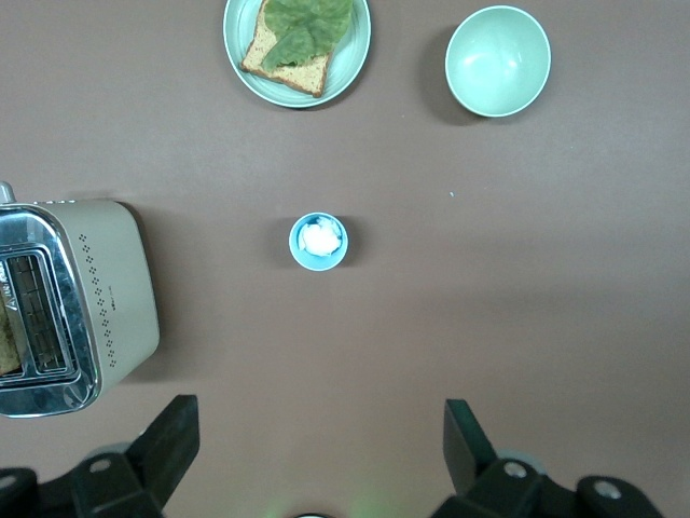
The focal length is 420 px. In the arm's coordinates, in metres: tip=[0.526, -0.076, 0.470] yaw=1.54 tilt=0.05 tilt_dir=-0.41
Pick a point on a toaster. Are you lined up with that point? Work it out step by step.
Toaster: pixel (78, 304)
Where the gripper would land: (347, 261)
Gap right in the picture ≈ -0.305 m
Gap up in the picture ≈ -0.020 m
Picture right, in the arm's axes = (cos(yaw), sin(yaw)) = (cos(1.54), sin(1.54)) = (0.031, 1.000)
Picture up, in the arm's axes = (-sin(yaw), cos(yaw)) = (-1.000, 0.031)
Move = gap right × picture right + gap up × picture up = -0.305 × (0.031, 1.000) + (-0.020) × (-1.000, 0.031) = (0.011, -0.306) m
Target = tip + move = (0.526, -0.076) + (0.011, -0.306) = (0.537, -0.382) m
Distance to move = √(0.011² + (-0.306)²) = 0.306 m
Lined up (within 0.02 m)? 0.306 ≥ 0.02, so no
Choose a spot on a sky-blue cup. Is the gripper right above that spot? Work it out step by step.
Sky-blue cup: pixel (315, 263)
Where the gripper would land: (347, 261)
Gap right in the picture ≈ -0.044 m
Gap up in the picture ≈ 0.006 m
Picture right, in the arm's axes = (cos(yaw), sin(yaw)) = (cos(1.54), sin(1.54)) = (0.031, 1.000)
Picture up, in the arm's axes = (-sin(yaw), cos(yaw)) = (-1.000, 0.031)
Move = gap right × picture right + gap up × picture up = -0.044 × (0.031, 1.000) + 0.006 × (-1.000, 0.031) = (-0.007, -0.044) m
Target = tip + move = (0.526, -0.076) + (-0.007, -0.044) = (0.519, -0.120) m
Distance to move = √((-0.007)² + (-0.044)²) = 0.045 m
Lined up (within 0.02 m)? 0.045 ≥ 0.02, so no
